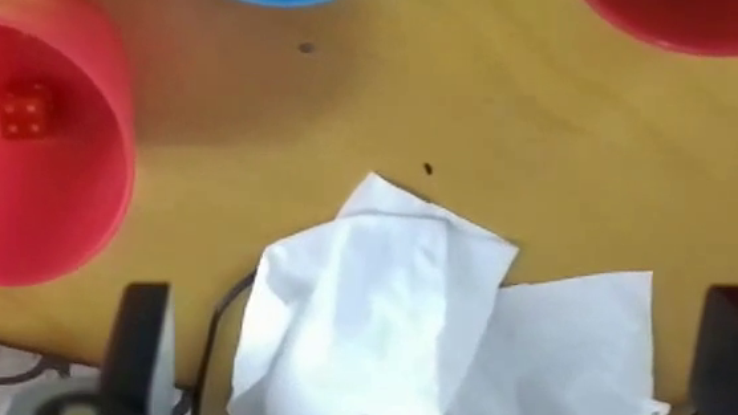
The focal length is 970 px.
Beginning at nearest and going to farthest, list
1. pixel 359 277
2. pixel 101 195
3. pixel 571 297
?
pixel 101 195
pixel 359 277
pixel 571 297

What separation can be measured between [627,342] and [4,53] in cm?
25.2

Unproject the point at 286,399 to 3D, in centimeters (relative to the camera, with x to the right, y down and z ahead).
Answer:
(-3.1, 7.2, 36.2)

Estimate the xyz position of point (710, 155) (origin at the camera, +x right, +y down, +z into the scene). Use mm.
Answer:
(120, -18, 364)

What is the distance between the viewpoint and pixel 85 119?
1.063 feet

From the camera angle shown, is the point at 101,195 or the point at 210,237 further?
the point at 210,237

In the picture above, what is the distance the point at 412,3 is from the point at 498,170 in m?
0.070

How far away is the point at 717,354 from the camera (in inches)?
6.39

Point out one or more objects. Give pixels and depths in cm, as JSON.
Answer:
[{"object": "red die", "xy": [25, 110], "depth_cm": 30.6}]

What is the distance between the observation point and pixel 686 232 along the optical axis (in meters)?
0.377

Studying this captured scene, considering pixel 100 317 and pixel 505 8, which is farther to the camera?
pixel 100 317

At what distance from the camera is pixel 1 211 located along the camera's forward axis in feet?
0.934

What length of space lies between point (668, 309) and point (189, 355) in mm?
185

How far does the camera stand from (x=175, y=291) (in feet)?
1.187

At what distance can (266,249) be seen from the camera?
13.70 inches

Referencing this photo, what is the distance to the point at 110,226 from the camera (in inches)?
10.05

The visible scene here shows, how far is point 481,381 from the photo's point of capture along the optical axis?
372mm

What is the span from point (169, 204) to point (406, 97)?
9.3 centimetres
